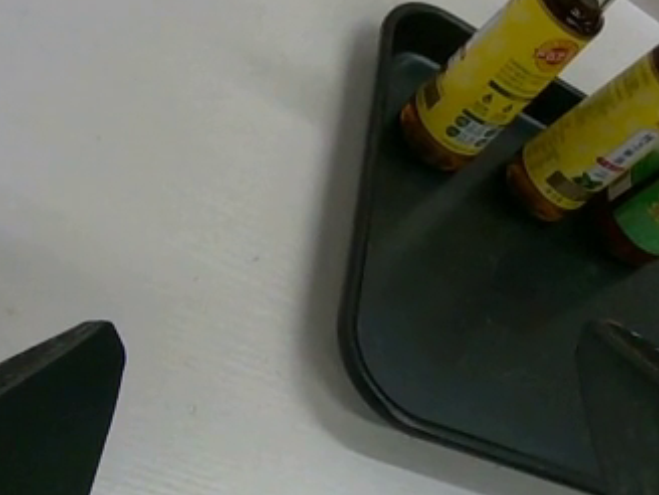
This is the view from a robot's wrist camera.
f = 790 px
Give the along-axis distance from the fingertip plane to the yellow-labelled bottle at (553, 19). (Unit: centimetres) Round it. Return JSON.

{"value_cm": 20}

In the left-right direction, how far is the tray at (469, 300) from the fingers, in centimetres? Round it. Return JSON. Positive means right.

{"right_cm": 5}

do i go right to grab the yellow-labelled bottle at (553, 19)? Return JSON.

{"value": true}

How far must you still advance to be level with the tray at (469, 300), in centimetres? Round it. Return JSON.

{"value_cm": 13}

